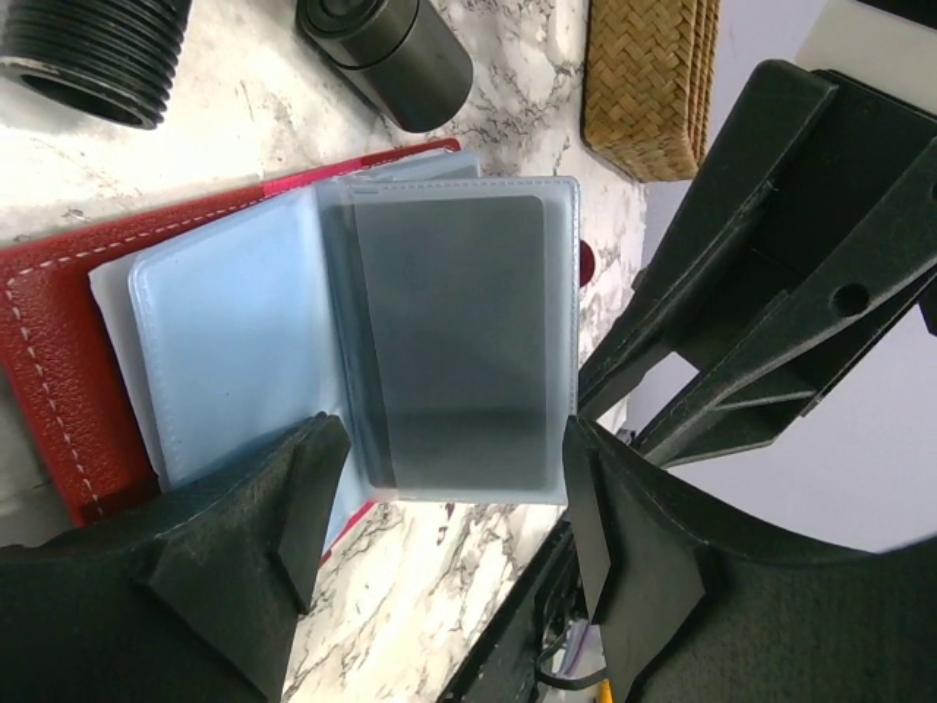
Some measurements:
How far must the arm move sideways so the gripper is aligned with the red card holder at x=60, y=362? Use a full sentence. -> The sideways correction needed to align the end effector with the red card holder at x=60, y=362 is 0.056 meters to the left.
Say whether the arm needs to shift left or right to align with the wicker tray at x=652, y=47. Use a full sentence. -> Compared with the jaws, the wicker tray at x=652, y=47 is off to the right.
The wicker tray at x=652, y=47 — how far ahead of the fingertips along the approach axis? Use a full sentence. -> The approach depth from the fingertips to the wicker tray at x=652, y=47 is about 0.276 meters.
